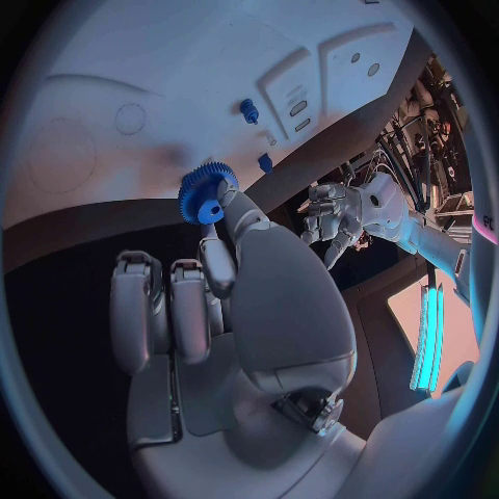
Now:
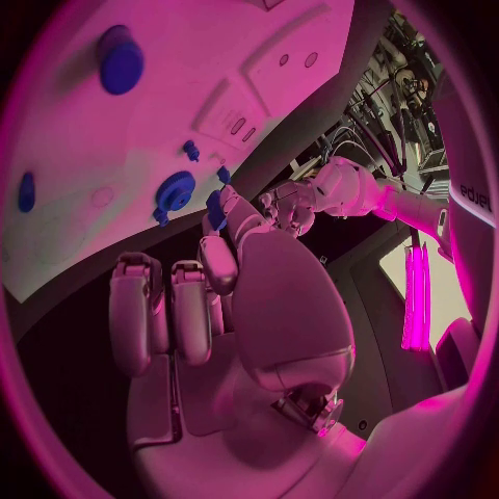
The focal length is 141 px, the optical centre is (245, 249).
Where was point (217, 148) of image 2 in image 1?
[271, 125]
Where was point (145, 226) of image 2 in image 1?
[166, 192]
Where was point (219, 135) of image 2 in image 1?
[280, 109]
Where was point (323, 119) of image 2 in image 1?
[360, 139]
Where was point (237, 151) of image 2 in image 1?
[286, 139]
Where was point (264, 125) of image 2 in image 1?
[317, 121]
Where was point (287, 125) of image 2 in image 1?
[332, 133]
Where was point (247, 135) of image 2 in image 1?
[301, 125]
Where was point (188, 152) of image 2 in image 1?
[246, 111]
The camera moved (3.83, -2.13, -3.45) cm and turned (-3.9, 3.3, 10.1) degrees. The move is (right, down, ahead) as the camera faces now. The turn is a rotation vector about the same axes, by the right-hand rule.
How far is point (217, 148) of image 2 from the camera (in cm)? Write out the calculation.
Match in image 1: (271, 125)
Lens distortion: too large to triangulate
Depth ≈ 17.6 cm
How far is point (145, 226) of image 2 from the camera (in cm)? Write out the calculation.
Match in image 1: (166, 192)
Lens distortion: too large to triangulate
Depth ≈ 19.4 cm
